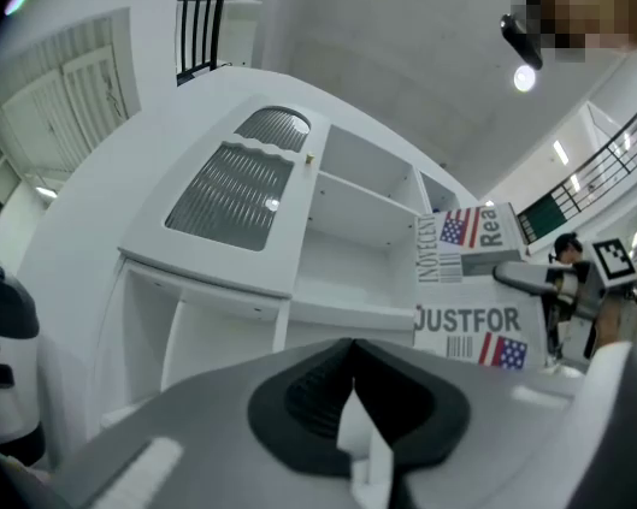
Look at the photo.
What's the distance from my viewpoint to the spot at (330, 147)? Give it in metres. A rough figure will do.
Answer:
0.69 metres
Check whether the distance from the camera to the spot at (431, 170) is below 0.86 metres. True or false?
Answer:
False
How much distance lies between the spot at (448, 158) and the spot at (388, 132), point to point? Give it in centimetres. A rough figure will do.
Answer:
348 centimetres
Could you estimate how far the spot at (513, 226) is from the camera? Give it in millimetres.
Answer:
168 millimetres
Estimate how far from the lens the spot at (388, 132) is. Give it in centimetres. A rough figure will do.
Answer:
157 centimetres
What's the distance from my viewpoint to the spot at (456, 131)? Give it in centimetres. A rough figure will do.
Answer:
273 centimetres
